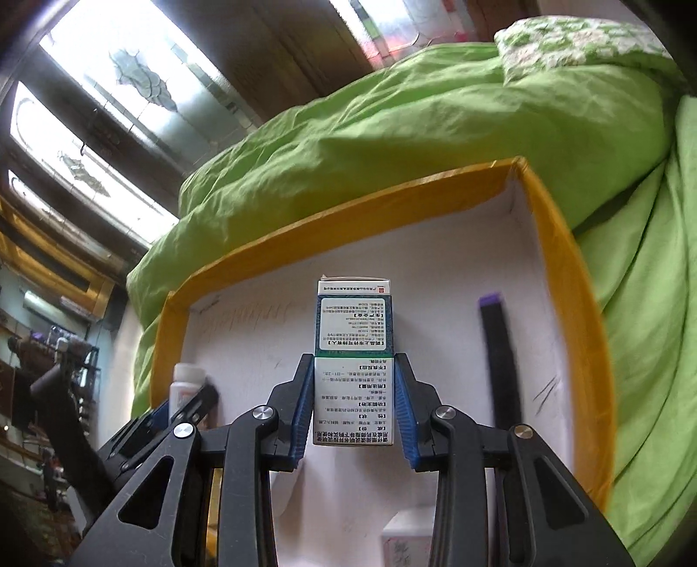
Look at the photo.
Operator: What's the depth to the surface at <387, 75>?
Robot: 22 cm
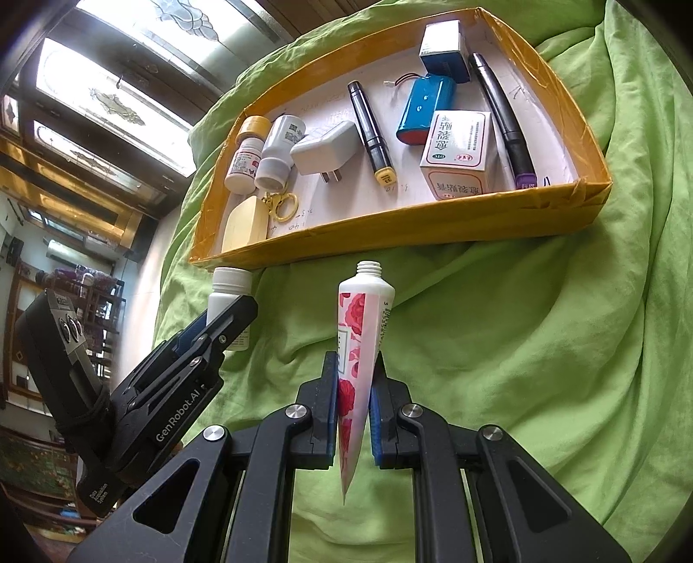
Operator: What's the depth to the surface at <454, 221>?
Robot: 11 cm
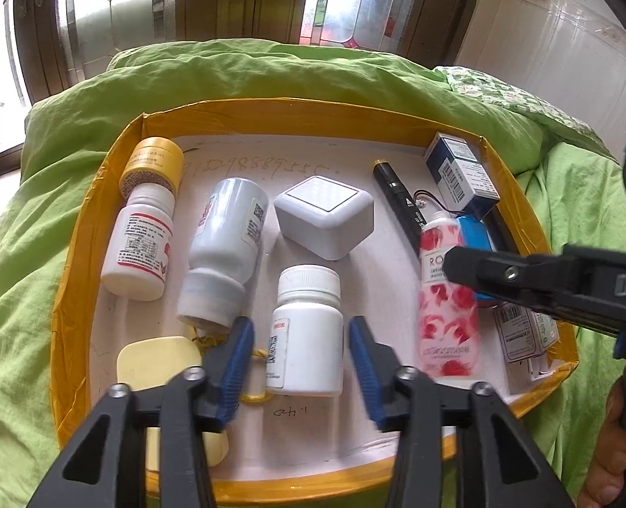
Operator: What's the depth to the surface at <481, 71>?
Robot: 68 cm
